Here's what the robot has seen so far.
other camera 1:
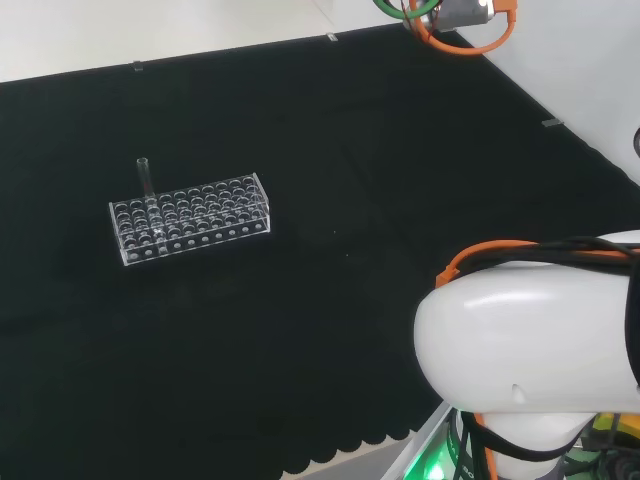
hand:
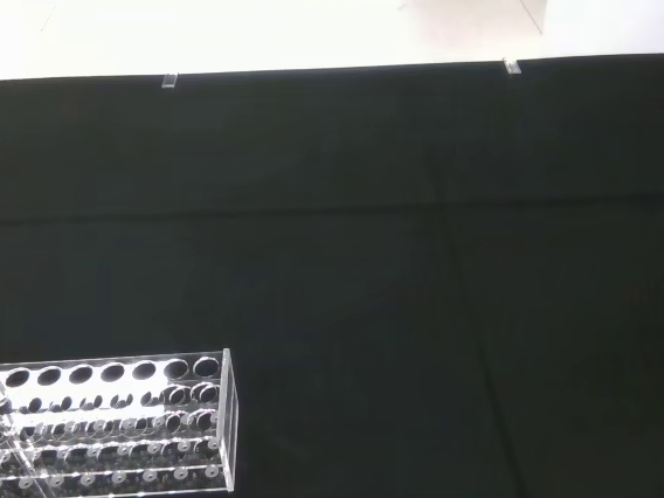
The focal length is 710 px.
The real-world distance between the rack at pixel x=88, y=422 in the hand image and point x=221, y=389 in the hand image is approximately 0.108 m.
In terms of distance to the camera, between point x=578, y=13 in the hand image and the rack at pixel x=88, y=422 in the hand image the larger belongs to point x=578, y=13 in the hand image.
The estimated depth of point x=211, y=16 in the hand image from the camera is 1.121 m.
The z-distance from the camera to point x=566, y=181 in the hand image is 0.848 m.
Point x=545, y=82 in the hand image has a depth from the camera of 1.029 m.
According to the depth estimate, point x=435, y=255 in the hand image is 0.752 m from the camera.
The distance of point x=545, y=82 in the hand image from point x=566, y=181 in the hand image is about 0.243 m.
